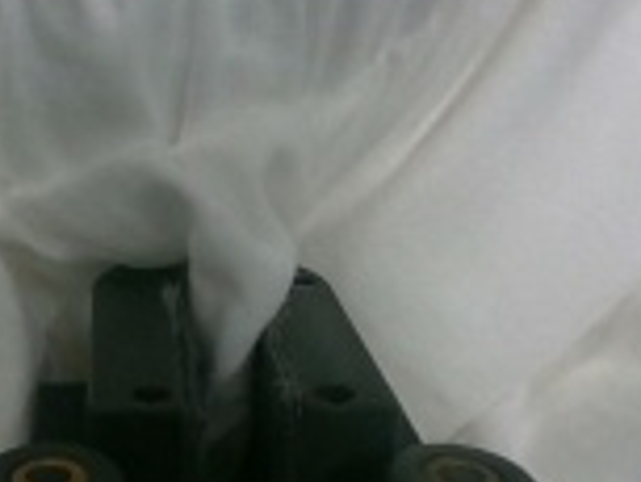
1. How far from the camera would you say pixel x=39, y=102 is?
10.0 centimeters
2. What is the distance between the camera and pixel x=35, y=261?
10.4 centimeters
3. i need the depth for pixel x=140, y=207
10.3 centimeters
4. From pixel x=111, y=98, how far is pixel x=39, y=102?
0.8 centimeters
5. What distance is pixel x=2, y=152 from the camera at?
10.1 centimeters
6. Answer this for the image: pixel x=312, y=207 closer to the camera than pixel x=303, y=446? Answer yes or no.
No
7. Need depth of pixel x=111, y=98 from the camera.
10.3 centimeters
